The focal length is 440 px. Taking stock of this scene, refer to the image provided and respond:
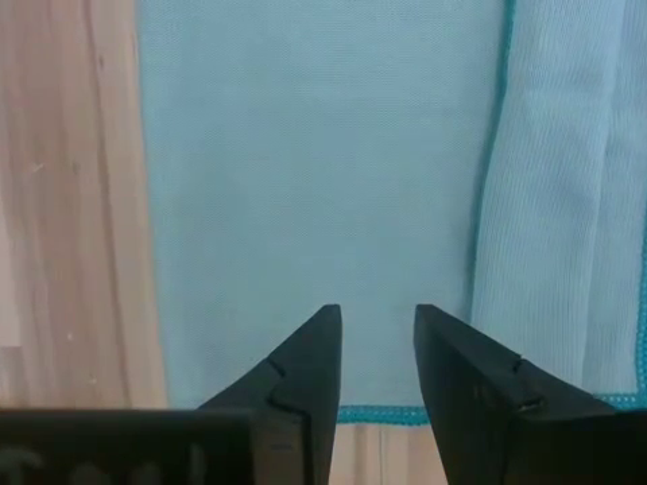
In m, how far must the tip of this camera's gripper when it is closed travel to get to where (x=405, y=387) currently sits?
0.050

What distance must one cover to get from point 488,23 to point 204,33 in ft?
0.279

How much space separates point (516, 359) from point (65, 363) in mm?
145

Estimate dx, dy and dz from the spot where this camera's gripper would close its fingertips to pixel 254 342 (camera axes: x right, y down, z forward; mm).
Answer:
(-37, 14, 38)

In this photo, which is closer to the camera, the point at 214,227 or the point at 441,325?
the point at 441,325

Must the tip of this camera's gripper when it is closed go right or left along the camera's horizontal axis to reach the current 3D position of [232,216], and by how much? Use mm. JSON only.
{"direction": "left", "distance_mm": 43}

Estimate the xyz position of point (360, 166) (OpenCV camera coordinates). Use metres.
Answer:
(0.012, -0.024, 0.136)

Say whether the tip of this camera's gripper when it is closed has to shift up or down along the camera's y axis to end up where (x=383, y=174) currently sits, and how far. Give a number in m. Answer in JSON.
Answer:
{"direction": "up", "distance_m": 0.041}

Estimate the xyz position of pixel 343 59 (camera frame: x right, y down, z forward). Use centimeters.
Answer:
(0.6, -5.5, 13.2)

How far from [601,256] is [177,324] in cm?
14.1

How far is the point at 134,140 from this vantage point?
0.138 meters

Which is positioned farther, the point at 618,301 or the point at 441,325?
the point at 618,301

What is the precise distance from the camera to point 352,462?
152 mm

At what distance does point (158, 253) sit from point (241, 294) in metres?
0.030

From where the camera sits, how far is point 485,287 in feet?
0.461

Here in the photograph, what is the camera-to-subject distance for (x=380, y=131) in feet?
0.441

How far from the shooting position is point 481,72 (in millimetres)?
131

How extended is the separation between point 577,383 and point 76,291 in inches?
6.72

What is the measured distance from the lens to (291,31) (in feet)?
0.429

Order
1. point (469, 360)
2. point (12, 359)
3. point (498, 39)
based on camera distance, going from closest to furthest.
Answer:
point (469, 360) < point (498, 39) < point (12, 359)

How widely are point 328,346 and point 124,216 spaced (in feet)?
0.306

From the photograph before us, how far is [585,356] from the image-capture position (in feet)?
0.469

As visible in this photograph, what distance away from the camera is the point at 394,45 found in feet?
0.428

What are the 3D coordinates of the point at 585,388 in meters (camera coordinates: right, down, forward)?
(0.089, 0.050, 0.144)

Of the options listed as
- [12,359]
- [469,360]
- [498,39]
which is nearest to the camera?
[469,360]

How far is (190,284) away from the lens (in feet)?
0.473
